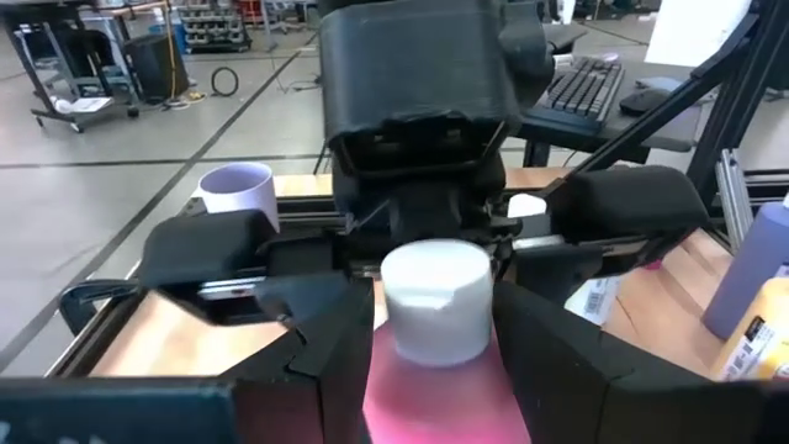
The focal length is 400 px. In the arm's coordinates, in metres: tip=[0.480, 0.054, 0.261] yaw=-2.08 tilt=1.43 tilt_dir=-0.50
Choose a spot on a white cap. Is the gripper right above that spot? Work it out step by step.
White cap: pixel (437, 278)
Spot straight below the gripper: (435, 295)
Gap right in the picture ~ 0.000 m
Gap up in the picture ~ -0.013 m, after correcting for the viewing angle (in raw pixels, the point is above the landing spot)
Picture right, in the arm's axes = (cos(yaw), sin(yaw)) = (cos(-2.08), sin(-2.08)) = (-0.487, -0.873)
Picture up, in the arm's axes = (-sin(yaw), cos(yaw)) = (0.873, -0.487)
Move = gap right * picture right + gap up * picture up = 0.000 * (-0.487, -0.873) + (-0.013) * (0.873, -0.487) = (-0.011, 0.006) m
Target = tip + move = (0.480, 0.054) + (-0.011, 0.006) = (0.469, 0.060) m
Distance to move = sqrt((-0.011)**2 + 0.006**2) = 0.013 m
Lined up (within 0.02 m)? 0.013 < 0.02, so yes
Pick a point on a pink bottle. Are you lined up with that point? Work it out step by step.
Pink bottle: pixel (439, 400)
Spot straight below the gripper: (435, 295)
Gap right in the picture ~ -0.001 m
Gap up in the picture ~ -0.023 m
Picture right, in the arm's axes = (cos(yaw), sin(yaw)) = (cos(-2.08), sin(-2.08)) = (-0.487, -0.873)
Picture up, in the arm's axes = (-sin(yaw), cos(yaw)) = (0.873, -0.487)
Move = gap right * picture right + gap up * picture up = -0.001 * (-0.487, -0.873) + (-0.023) * (0.873, -0.487) = (-0.020, 0.012) m
Target = tip + move = (0.480, 0.054) + (-0.020, 0.012) = (0.460, 0.066) m
Distance to move = sqrt((-0.020)**2 + 0.012**2) = 0.023 m
Lined up (within 0.02 m)? 0.023 >= 0.02, so no
